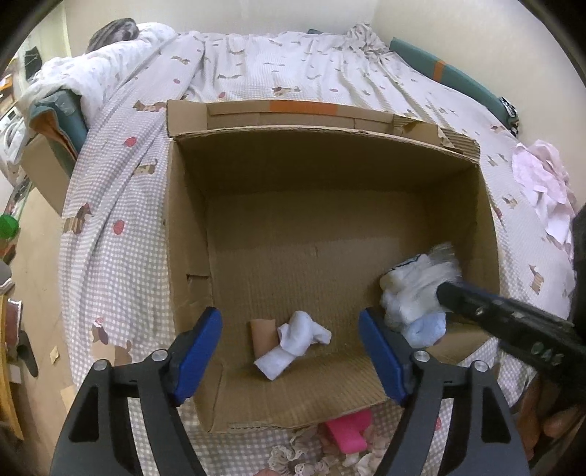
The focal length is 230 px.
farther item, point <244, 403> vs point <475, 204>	point <475, 204>
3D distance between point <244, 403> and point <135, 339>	14.2 centimetres
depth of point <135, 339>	18.3 centimetres
